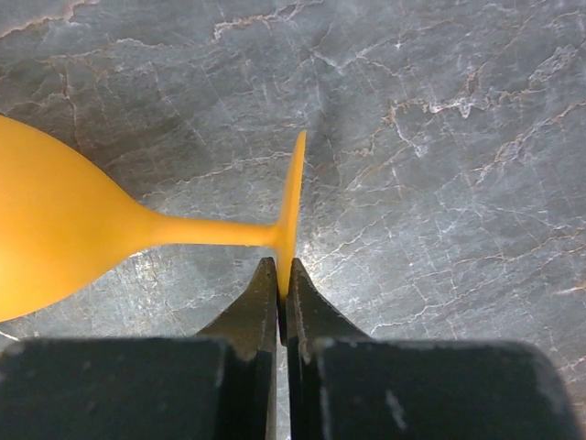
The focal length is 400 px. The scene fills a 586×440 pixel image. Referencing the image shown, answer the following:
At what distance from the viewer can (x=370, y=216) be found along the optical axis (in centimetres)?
19.0

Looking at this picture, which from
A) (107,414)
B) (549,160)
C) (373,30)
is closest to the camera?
(107,414)

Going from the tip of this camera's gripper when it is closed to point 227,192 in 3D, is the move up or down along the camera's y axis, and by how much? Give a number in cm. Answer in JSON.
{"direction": "up", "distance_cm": 3.0}

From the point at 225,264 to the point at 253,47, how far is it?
0.328ft

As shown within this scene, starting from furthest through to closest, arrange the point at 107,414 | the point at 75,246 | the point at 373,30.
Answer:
the point at 373,30 → the point at 75,246 → the point at 107,414

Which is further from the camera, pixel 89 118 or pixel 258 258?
pixel 258 258

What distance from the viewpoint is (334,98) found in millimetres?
170

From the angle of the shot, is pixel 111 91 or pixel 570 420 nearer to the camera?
pixel 570 420

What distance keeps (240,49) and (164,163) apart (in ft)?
0.19

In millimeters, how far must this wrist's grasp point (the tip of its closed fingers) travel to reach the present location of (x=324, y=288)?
59

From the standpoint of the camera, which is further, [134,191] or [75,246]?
[134,191]

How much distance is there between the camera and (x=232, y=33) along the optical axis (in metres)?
0.16

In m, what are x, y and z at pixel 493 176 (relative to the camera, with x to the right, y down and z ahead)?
(0.094, -0.020, 0.185)

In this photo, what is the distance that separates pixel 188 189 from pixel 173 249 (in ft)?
0.10

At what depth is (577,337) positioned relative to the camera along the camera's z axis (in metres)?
0.22

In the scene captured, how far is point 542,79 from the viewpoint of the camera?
0.561 ft

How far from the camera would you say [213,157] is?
177 mm

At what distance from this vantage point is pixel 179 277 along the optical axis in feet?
0.65

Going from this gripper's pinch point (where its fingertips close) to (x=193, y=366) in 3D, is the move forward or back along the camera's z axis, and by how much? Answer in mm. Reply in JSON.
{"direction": "back", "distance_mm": 117}

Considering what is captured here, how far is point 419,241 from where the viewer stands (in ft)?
0.64

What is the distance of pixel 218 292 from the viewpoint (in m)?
0.20

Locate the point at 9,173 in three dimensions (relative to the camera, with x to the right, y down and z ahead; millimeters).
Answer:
(-83, -14, 114)

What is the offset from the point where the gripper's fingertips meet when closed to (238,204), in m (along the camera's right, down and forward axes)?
(-0.022, -0.024, 0.036)

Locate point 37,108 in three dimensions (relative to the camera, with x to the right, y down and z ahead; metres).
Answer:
(-0.109, -0.048, 0.167)

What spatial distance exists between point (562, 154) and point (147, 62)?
189 mm

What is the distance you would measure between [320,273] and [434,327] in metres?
0.07

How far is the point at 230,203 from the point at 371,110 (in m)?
0.08
